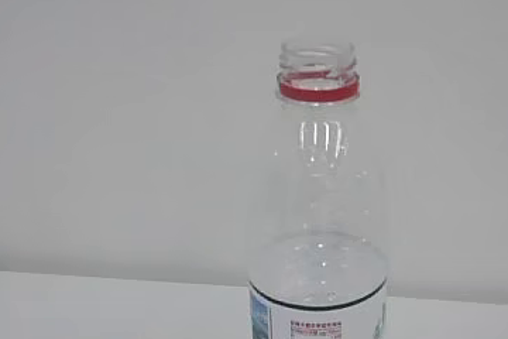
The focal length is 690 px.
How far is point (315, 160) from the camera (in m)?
0.271
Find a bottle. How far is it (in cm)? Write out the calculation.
Position in the image: (318, 271)
Edge pixels: (250, 274), (387, 274)
Apparent size = 387 - 250 = 137 px
Actual size ~ 5.8 cm
Distance from the camera = focal length * actual size / apparent size = 690 * 5.8 / 137 = 29.2 cm
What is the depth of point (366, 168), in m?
0.476
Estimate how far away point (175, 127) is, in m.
0.478
